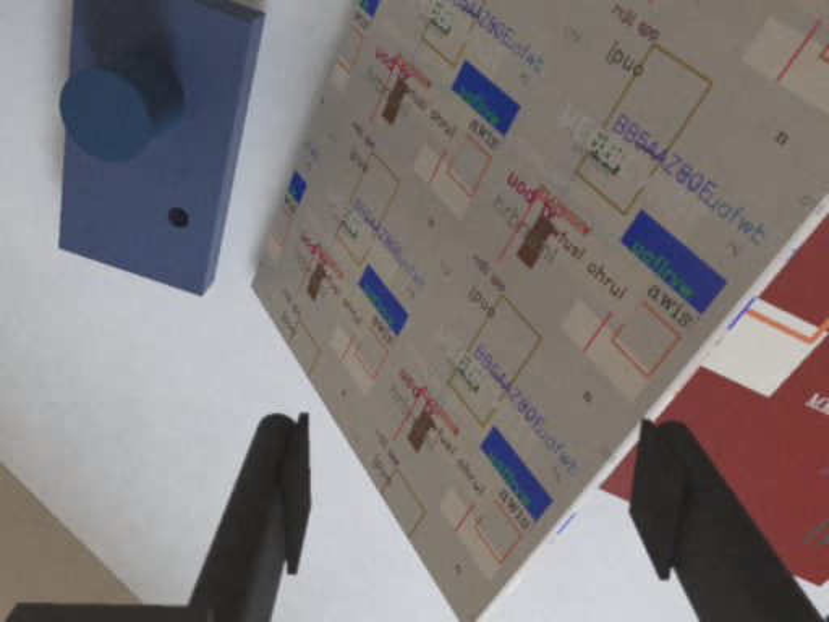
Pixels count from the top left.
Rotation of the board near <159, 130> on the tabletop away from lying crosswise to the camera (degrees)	73
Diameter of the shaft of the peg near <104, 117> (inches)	0.9
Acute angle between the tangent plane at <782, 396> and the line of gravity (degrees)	90
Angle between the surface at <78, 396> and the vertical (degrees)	90
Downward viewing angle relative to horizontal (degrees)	58
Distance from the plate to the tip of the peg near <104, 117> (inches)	0.8
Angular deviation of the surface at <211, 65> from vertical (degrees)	90
